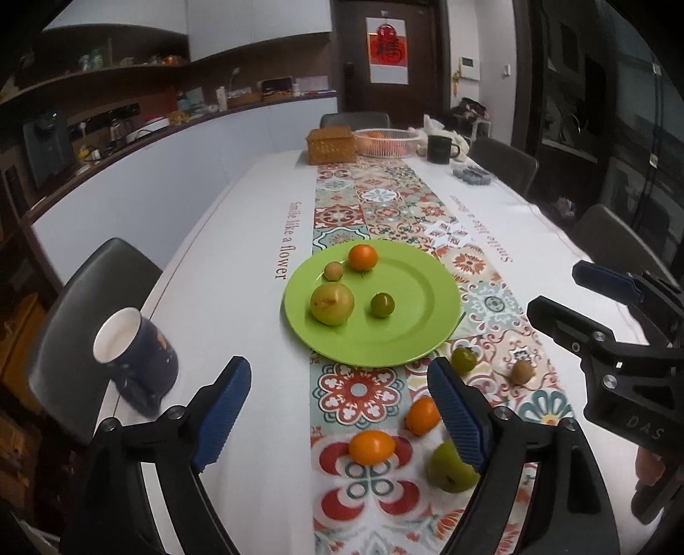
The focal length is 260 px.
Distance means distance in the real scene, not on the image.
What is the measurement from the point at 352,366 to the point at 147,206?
3.836ft

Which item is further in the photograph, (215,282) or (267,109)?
(267,109)

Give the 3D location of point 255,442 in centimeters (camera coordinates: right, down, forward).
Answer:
(-8.0, 14.6, 21.2)

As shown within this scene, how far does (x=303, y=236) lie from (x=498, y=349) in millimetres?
368

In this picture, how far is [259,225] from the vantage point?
51.7 centimetres

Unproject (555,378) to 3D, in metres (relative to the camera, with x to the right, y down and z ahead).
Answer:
(0.259, 0.106, 0.221)

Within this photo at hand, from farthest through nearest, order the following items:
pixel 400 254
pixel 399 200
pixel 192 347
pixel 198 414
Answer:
pixel 399 200 > pixel 400 254 > pixel 192 347 > pixel 198 414

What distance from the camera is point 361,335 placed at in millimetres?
292

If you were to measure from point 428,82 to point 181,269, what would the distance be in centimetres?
246.8

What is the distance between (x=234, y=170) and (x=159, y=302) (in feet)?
5.784

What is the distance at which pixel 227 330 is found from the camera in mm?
318

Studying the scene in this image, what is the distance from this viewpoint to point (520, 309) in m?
0.305

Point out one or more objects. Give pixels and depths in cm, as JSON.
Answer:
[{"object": "white table", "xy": [240, 273], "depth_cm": 40.3}, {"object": "dark blue mug", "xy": [137, 357], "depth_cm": 20.3}, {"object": "orange", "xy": [362, 257], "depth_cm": 34.8}, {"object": "patterned runner", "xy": [376, 201], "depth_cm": 56.4}, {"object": "green plate", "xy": [419, 295], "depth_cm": 33.3}]

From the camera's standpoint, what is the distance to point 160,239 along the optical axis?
1.019 meters

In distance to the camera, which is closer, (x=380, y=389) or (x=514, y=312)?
(x=380, y=389)

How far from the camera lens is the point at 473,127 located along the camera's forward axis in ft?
5.144

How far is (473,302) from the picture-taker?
323 mm

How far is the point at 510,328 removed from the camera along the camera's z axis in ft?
0.936
